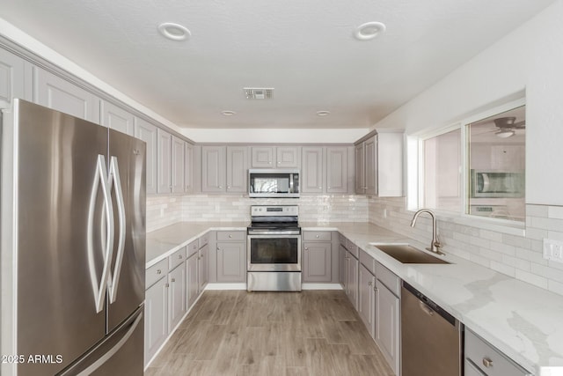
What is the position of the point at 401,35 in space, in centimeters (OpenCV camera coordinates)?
(74, -94, 157)

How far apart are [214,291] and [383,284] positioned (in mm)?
2504

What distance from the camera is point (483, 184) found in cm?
203

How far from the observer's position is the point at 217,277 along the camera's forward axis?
368 centimetres

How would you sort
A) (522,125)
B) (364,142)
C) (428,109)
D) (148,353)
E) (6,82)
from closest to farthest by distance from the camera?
(6,82), (522,125), (148,353), (428,109), (364,142)

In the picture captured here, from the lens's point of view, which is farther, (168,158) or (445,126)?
(168,158)

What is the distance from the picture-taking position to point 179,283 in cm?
265

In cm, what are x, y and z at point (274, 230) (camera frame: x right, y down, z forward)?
(-11, 60, 360)

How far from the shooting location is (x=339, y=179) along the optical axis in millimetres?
3945

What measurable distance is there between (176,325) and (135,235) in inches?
63.3

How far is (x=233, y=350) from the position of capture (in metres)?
2.36

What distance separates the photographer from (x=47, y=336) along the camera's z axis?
3.17 feet

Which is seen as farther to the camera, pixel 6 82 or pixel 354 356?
pixel 354 356

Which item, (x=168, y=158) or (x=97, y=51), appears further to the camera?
(x=168, y=158)

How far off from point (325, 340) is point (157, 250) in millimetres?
1813

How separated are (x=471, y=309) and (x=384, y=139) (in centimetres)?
215

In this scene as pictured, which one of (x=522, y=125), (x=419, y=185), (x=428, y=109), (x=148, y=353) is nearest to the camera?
(x=522, y=125)

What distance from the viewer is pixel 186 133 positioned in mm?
4180

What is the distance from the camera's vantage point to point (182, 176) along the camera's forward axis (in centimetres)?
350

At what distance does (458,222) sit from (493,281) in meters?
0.61

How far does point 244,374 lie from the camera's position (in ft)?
6.72

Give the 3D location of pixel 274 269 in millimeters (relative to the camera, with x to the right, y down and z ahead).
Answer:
(-93, 1142, 3596)

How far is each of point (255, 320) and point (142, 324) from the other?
145 centimetres
